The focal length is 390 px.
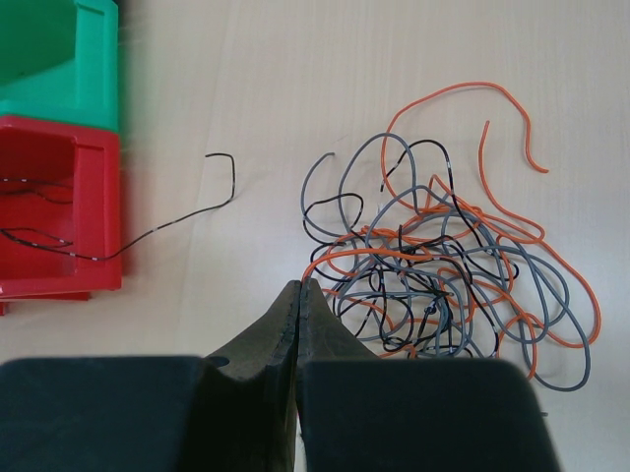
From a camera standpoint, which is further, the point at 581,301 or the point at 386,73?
the point at 386,73

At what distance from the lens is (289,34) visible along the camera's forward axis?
29.4 centimetres

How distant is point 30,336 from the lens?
31.4 centimetres

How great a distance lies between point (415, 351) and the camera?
225 mm

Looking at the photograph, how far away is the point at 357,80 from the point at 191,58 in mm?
146

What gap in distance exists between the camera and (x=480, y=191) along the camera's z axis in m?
0.23

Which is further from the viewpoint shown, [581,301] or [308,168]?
[308,168]

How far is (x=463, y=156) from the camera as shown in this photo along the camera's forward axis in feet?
0.78

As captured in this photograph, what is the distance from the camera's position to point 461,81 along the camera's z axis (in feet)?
0.81

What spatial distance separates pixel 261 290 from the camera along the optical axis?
26.2 cm

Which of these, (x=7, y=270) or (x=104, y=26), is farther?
(x=7, y=270)

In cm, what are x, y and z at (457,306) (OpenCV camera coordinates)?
(8.1, 3.9, 22.3)

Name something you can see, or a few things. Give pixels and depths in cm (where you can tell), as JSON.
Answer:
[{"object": "red bin", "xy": [49, 217], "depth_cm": 33.2}, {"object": "cables", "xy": [453, 276]}]

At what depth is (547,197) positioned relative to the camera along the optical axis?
0.724ft

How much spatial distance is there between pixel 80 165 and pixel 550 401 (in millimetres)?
330

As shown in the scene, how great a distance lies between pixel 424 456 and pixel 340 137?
25.2 cm

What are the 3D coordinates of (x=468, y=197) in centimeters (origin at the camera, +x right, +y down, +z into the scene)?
(9.1, -2.5, 23.4)

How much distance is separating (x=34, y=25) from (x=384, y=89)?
310 mm
